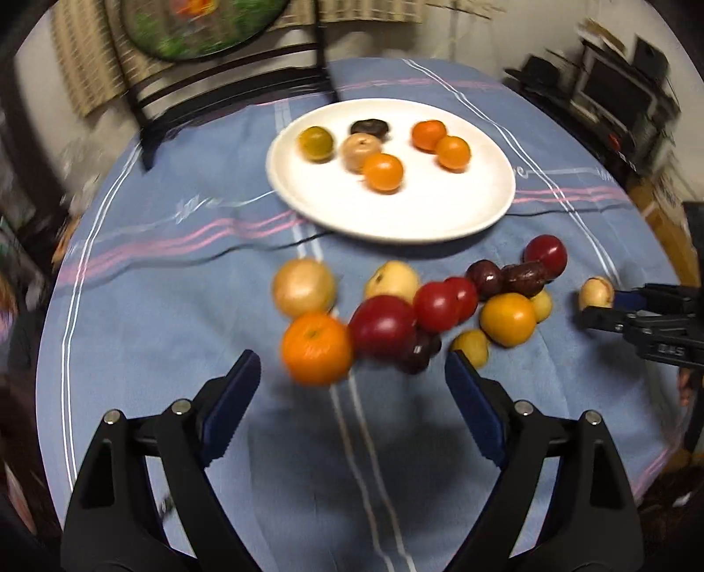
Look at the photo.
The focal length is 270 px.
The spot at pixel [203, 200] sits 255mm from the camera.
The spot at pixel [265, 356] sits 176mm from the camera.
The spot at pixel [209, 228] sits 234mm from the camera.
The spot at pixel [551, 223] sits 231mm from the camera.
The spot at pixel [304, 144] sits 255mm from the camera.
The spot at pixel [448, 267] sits 210mm from the camera.
